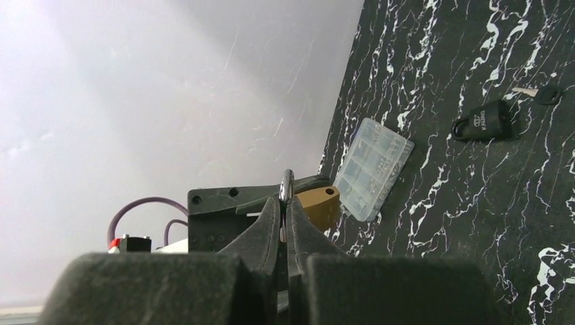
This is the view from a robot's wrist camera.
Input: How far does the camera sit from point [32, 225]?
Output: 0.651m
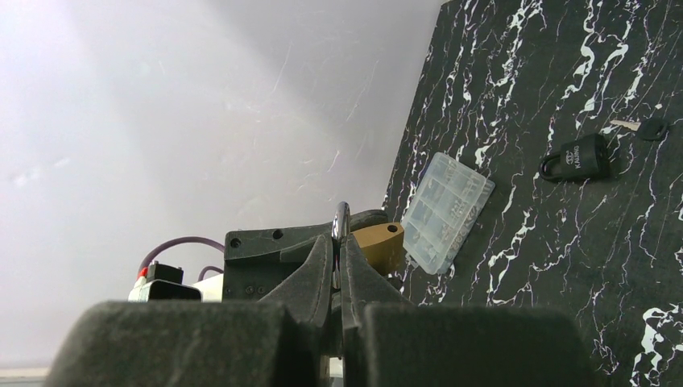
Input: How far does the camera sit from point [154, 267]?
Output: 0.235m
